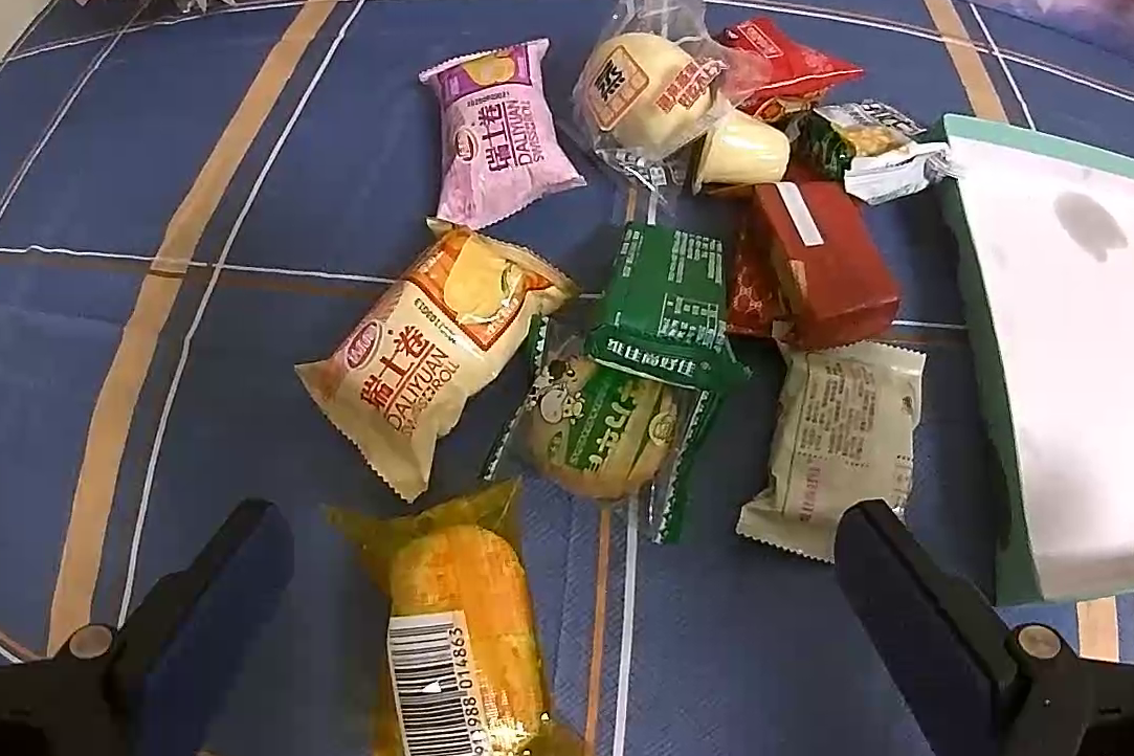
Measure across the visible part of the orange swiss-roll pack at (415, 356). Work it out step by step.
Actual size ~ 9.1 cm
Edges: (351, 443), (502, 241)
Apparent size = sqrt((502 - 351)**2 + (443 - 241)**2) = 252 px
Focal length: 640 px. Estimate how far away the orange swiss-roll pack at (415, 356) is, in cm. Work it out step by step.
Depth = focal length * actual size / apparent size = 640 * 9.1 / 252 = 23.1 cm
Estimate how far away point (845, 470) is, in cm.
19.8
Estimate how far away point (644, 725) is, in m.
0.179
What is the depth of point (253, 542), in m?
0.089
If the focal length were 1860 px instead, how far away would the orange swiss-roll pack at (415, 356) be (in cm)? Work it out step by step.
Depth = focal length * actual size / apparent size = 1860 * 9.1 / 252 = 67.2 cm
